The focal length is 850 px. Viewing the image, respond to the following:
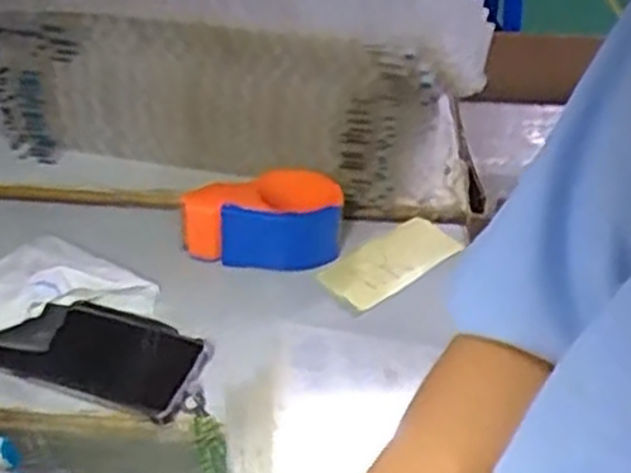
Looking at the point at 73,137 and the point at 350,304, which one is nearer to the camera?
the point at 350,304

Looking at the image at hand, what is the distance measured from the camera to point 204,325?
701 millimetres

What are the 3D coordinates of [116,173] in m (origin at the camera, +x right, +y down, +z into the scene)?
(-0.206, -0.065, 0.872)

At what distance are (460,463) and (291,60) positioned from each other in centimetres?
50.6

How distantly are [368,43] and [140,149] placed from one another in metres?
0.273

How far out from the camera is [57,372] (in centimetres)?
66.4

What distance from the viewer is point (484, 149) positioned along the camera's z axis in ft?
5.063

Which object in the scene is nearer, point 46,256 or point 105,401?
point 105,401

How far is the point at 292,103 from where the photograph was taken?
0.793 m

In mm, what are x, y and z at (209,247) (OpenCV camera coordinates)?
(-93, 9, 740)

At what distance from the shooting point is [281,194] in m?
0.752

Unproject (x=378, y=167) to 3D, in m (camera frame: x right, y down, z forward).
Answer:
(0.057, -0.063, 0.772)

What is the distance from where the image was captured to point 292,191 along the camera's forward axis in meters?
0.757

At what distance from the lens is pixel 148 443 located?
0.619 m

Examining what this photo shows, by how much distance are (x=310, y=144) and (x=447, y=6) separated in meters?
0.178

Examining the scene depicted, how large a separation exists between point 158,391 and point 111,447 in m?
0.059

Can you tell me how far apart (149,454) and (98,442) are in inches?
1.64

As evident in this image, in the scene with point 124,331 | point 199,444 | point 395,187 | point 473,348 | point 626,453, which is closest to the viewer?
point 626,453

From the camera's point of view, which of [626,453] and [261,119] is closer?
[626,453]

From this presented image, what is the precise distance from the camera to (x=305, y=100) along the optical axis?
0.788 m

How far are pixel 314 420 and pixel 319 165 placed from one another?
0.380 m

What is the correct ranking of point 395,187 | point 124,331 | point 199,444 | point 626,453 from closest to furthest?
point 626,453, point 199,444, point 124,331, point 395,187

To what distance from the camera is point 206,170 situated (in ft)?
2.773
